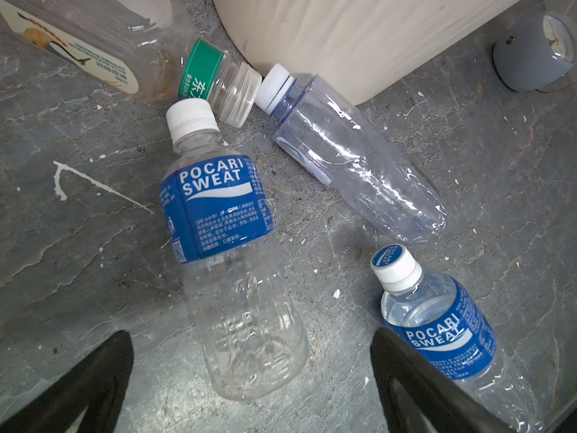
how far is the hand from the Pocari bottle seen at [218, 210] at the finger tips
In cm, please.
6.2 centimetres
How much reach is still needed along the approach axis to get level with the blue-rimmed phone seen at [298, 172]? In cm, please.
No blue-rimmed phone in view
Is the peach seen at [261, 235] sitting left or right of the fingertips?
Not in the image
